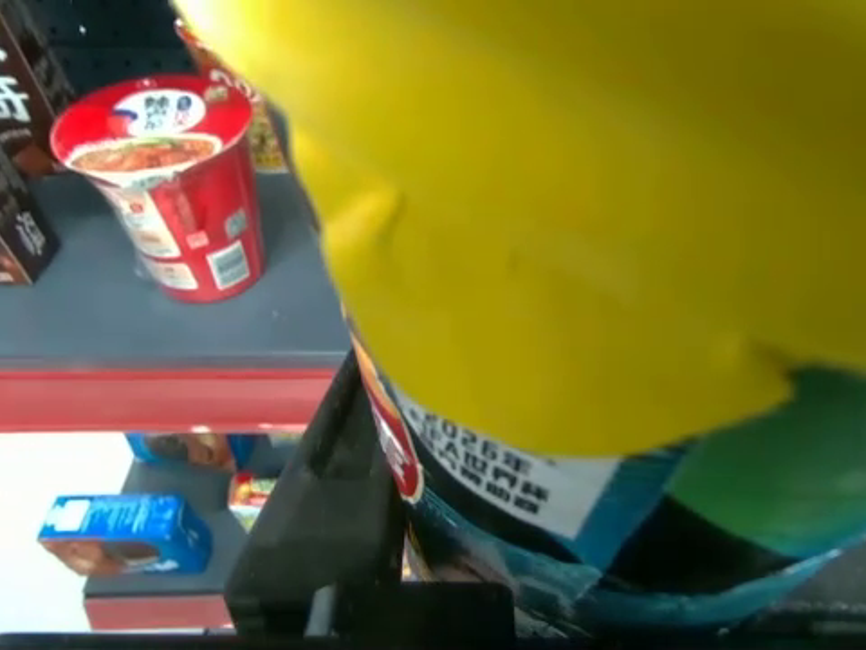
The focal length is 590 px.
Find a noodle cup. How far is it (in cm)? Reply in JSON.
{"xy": [148, 136], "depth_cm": 29.7}
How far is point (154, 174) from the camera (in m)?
0.276
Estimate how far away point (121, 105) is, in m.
0.315
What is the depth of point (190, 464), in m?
0.708
